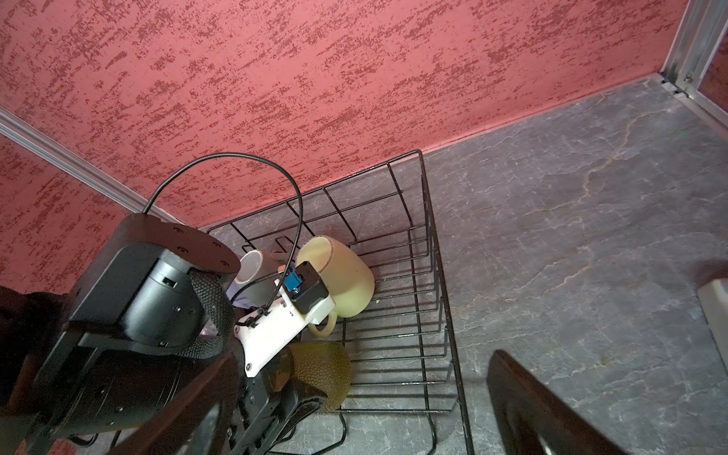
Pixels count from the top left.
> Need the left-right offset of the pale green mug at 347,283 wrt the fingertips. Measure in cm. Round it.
2 left
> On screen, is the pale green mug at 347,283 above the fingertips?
yes
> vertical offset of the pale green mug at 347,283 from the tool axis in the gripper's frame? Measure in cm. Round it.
12 down
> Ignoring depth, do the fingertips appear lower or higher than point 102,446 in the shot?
higher
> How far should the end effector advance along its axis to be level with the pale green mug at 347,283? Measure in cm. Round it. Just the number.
20
